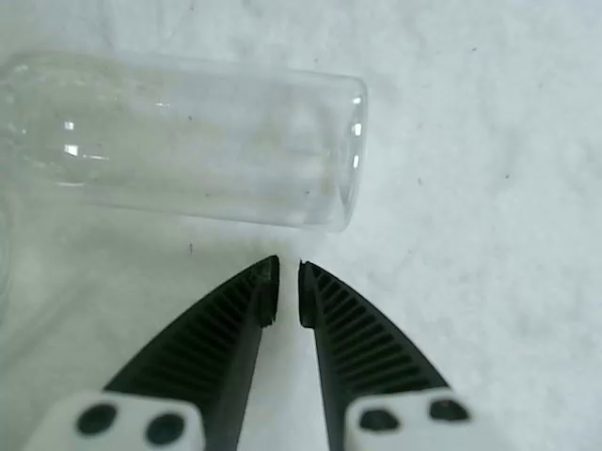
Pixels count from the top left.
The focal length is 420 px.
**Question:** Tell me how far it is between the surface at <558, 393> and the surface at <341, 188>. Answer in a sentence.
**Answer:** It's about 98 millimeters.

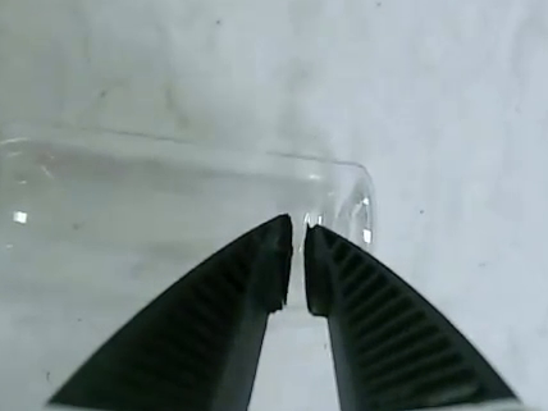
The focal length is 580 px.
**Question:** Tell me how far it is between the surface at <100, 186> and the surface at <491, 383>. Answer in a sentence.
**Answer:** It's about 108 millimeters.

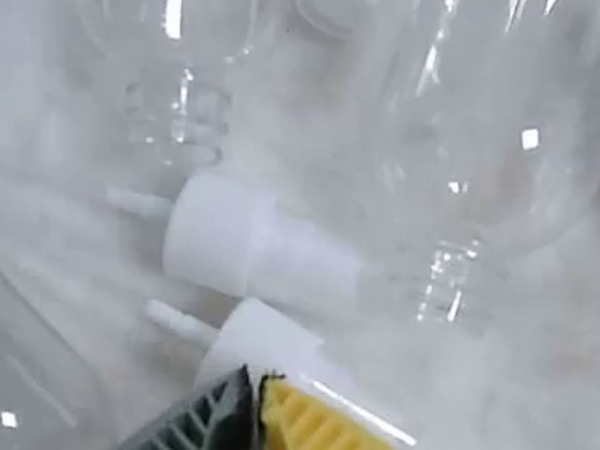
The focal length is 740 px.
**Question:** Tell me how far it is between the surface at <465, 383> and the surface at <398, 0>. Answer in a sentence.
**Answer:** It's about 81 millimeters.

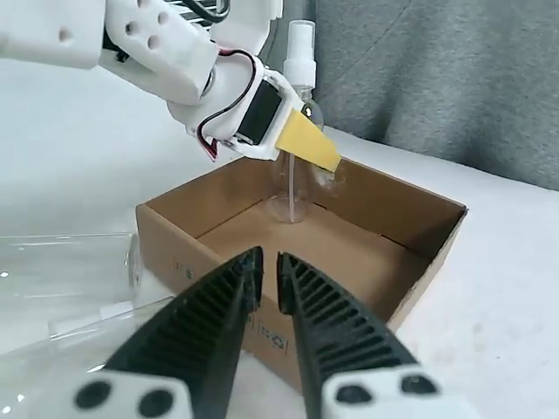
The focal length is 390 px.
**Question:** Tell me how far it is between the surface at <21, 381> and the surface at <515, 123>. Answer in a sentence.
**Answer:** It's about 437 millimeters.

